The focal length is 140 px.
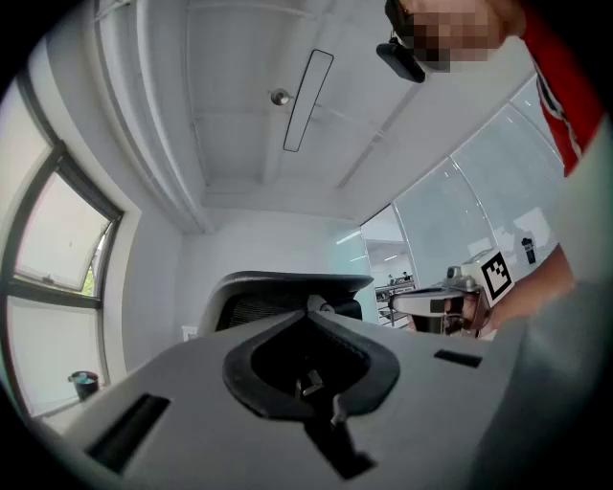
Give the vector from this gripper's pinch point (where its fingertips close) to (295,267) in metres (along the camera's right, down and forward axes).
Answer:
(-0.198, 0.344, 2.334)

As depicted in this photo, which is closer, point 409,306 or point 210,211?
point 409,306

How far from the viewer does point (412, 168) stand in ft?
5.702

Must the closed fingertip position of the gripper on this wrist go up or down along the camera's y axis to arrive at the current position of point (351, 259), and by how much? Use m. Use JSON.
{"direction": "down", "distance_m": 0.254}

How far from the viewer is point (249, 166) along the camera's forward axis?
250.4cm

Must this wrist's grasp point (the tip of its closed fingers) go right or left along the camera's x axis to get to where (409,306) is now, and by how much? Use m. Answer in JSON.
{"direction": "right", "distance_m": 0.135}

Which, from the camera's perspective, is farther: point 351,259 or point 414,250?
point 351,259

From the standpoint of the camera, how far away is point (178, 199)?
4.137 feet

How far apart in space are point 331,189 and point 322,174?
0.504m

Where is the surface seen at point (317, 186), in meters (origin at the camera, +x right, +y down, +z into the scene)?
(0.251, -1.341, 3.182)

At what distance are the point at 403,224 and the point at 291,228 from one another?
77.51 inches

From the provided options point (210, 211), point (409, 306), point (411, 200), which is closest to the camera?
point (409, 306)

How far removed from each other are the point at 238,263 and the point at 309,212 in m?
1.670

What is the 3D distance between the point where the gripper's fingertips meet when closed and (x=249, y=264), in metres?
2.366

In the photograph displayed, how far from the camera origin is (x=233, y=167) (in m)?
2.461

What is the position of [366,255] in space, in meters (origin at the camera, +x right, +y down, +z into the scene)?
(1.254, 0.226, 2.901)

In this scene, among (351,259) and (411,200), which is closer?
(411,200)

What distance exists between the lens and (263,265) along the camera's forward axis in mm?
2322

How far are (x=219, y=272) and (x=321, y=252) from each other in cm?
177.9

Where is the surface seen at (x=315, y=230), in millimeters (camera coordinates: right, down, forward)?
(176, -277, 2800)

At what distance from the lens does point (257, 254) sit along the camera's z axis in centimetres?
235.9

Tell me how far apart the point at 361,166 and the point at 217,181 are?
296.1 cm

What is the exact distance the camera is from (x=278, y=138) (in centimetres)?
201.3

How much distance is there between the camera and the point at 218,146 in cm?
198.8

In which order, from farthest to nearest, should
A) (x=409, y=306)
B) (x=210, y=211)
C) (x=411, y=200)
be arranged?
(x=210, y=211) → (x=411, y=200) → (x=409, y=306)

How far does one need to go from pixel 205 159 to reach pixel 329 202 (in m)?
2.649

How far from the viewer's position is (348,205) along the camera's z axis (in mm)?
3210
